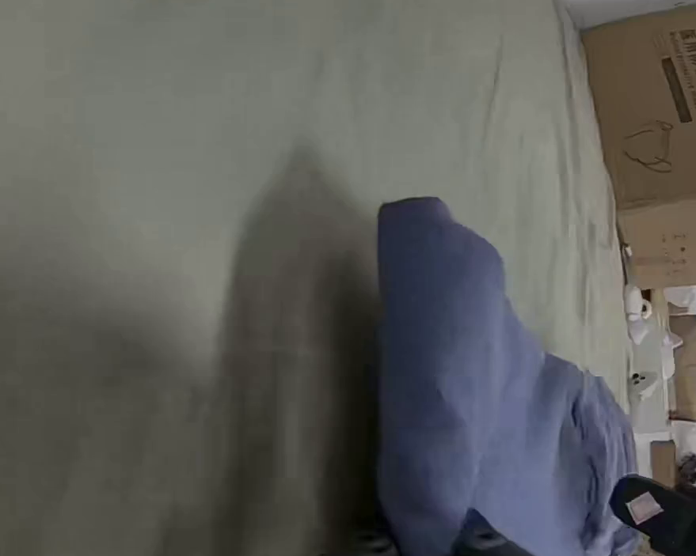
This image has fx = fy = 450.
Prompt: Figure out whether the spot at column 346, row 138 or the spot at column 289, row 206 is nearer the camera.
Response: The spot at column 289, row 206 sits closer.

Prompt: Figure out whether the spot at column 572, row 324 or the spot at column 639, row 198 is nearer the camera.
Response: The spot at column 572, row 324 sits closer.

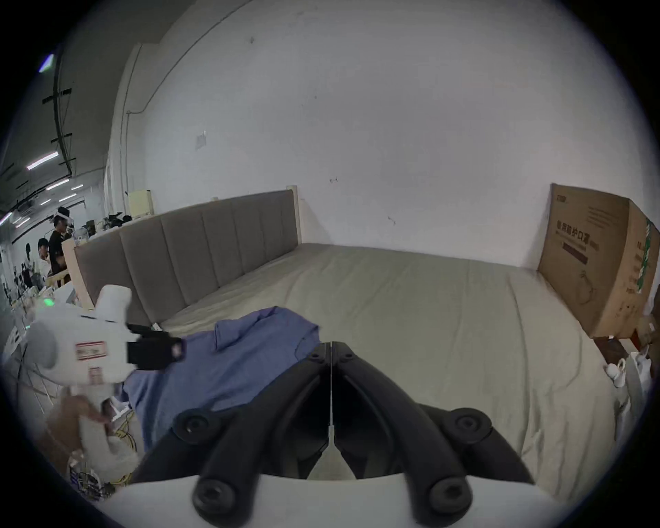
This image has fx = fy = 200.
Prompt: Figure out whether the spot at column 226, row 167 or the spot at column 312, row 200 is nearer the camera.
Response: The spot at column 312, row 200 sits closer.

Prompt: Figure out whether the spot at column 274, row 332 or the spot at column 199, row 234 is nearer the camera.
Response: The spot at column 274, row 332 sits closer.

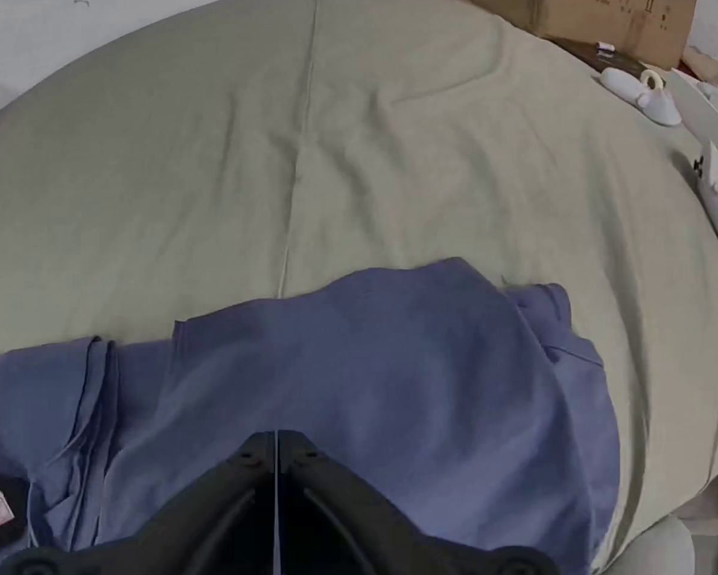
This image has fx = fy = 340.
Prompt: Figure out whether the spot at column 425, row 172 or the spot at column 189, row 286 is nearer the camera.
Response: The spot at column 189, row 286 sits closer.

